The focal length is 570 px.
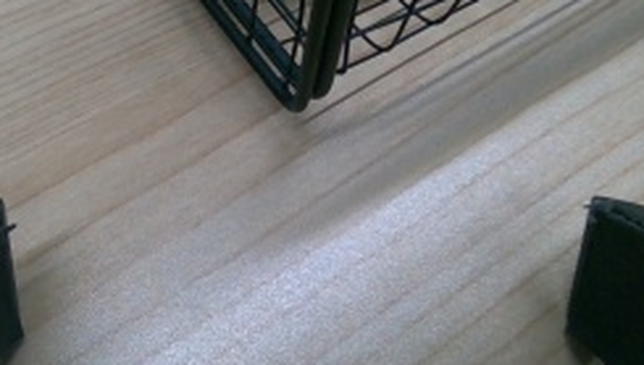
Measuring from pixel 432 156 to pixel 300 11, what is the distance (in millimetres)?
40

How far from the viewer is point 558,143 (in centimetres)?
12.2

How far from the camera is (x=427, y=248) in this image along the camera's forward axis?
0.352ft

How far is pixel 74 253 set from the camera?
3.83 inches

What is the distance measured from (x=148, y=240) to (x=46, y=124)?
0.111 ft

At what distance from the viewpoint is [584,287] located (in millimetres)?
90

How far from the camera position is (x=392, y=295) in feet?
0.34

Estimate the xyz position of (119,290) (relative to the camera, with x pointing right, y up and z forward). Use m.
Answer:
(-0.035, -0.019, 0.096)

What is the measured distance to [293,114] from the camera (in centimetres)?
11.7

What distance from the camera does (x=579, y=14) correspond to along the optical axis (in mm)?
139

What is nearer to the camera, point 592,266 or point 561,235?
point 592,266

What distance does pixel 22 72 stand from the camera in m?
0.11

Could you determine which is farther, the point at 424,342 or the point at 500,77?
the point at 500,77

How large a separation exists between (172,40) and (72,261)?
0.05m

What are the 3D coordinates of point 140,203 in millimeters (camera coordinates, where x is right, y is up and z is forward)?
(-34, -4, 103)

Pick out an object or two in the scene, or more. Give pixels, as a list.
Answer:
- black wire basket (306,69)

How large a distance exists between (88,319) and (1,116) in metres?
0.05
